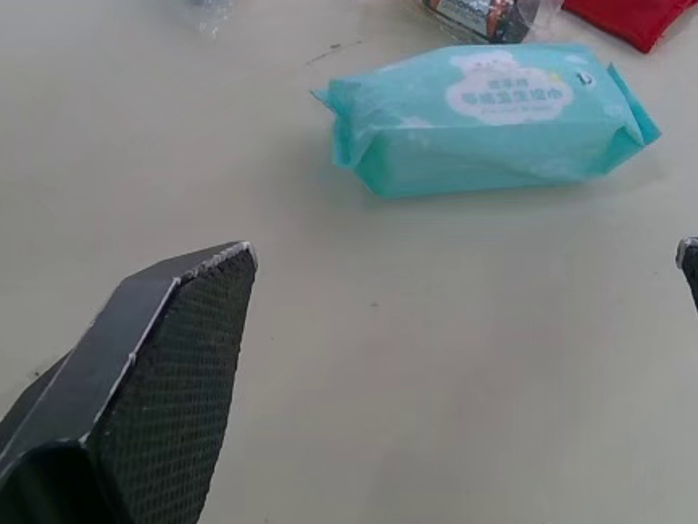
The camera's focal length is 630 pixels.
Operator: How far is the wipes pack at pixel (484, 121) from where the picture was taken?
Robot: 7.5 inches
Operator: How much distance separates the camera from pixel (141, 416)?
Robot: 2.6 inches
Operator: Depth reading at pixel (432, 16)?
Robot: 9.9 inches
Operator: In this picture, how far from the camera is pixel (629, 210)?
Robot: 7.9 inches
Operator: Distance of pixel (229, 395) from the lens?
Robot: 3.6 inches
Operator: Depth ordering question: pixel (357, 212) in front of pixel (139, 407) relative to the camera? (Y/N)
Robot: N
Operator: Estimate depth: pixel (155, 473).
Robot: 2.7 inches
